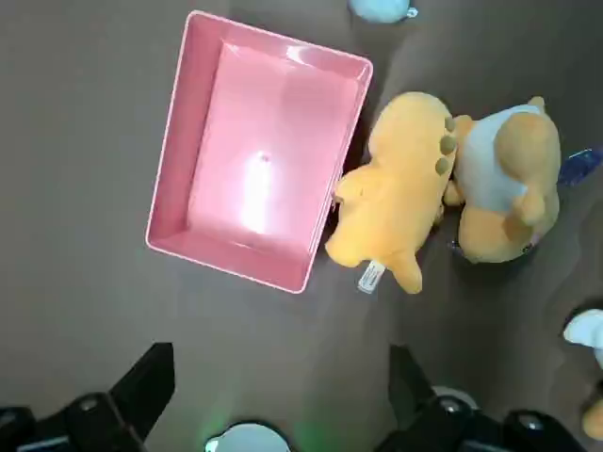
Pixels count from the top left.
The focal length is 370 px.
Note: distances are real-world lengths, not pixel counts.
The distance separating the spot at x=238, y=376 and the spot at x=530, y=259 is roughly 536 mm.
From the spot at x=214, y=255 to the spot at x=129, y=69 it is 325 mm.
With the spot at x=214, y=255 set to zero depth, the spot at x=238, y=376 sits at 118 mm.
